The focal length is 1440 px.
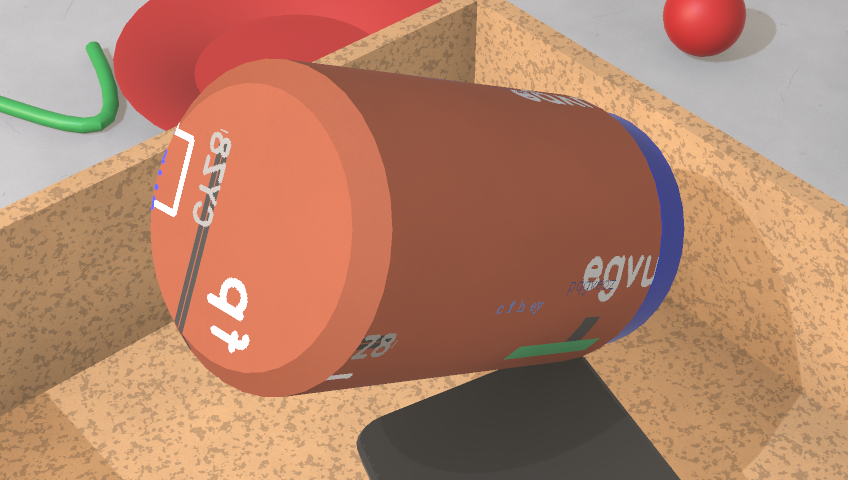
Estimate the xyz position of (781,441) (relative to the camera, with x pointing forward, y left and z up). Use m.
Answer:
(0.460, -0.114, -0.064)

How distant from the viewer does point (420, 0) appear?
63.1 centimetres

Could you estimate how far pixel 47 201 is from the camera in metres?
0.435

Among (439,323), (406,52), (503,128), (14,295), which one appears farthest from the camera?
(406,52)

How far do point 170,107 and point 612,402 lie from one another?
25.3 cm

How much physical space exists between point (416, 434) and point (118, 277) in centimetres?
12.3

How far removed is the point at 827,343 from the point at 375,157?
0.208 meters

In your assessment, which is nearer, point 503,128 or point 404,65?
point 503,128

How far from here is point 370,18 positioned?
632 mm

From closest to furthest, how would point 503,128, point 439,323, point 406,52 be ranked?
1. point 439,323
2. point 503,128
3. point 406,52

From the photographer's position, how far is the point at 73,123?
1.896ft

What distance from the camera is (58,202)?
1.430 feet

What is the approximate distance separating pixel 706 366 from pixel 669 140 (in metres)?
0.077

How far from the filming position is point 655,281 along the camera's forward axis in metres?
0.404

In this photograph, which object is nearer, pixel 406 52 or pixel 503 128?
pixel 503 128

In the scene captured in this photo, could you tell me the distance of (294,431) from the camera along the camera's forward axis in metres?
0.463

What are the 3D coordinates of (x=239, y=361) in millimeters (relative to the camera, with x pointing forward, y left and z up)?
(328, 42, -28)

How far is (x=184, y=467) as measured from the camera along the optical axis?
17.77 inches

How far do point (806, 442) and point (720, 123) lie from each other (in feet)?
0.561

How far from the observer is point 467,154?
1.094 feet

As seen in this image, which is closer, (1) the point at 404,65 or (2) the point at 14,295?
(2) the point at 14,295

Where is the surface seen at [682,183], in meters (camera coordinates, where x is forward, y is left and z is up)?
(0.476, -0.085, 0.019)

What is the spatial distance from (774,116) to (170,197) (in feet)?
1.067
